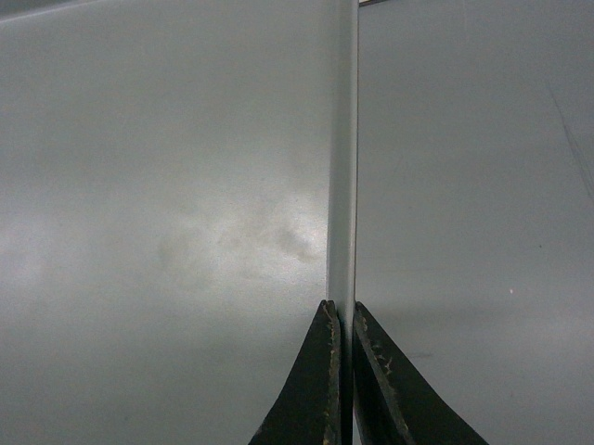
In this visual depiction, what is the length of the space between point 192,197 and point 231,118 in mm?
31

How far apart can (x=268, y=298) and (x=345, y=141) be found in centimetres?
6.9

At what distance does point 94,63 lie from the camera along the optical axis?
0.158 meters

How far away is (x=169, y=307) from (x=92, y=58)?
11.9 cm

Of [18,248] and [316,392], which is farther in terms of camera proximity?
[18,248]

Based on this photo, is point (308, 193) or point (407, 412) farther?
point (308, 193)

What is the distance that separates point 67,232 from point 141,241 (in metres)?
0.033

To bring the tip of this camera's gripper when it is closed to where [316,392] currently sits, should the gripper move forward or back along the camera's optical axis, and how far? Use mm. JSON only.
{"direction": "back", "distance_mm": 35}

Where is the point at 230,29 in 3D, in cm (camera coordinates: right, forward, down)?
(-2.9, 14.7, -8.0)

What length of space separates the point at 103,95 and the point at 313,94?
0.087 m

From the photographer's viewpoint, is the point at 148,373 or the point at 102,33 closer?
the point at 148,373

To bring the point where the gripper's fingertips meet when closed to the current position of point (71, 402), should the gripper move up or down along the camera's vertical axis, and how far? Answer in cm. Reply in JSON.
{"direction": "down", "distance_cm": 3.2}

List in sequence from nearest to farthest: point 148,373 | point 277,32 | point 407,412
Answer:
point 407,412, point 148,373, point 277,32

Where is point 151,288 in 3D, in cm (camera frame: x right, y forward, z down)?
(-4.9, 12.0, 1.9)

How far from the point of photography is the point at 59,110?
6.10 inches

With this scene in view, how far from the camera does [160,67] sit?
0.148m

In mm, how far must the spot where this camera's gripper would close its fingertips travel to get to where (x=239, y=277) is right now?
32

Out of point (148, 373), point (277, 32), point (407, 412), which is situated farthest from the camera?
point (277, 32)

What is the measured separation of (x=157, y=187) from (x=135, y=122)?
3.1cm

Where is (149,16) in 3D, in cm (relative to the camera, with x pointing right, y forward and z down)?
(-6.9, 16.5, -9.6)

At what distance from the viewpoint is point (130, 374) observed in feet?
0.373

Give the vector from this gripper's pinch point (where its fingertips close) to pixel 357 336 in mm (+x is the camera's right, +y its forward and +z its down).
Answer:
(3, -20, 1)

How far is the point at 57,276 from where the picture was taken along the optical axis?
131 millimetres

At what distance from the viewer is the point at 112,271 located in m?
0.126

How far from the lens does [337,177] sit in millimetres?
131

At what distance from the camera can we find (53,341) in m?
0.124

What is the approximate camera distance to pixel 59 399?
0.118 metres
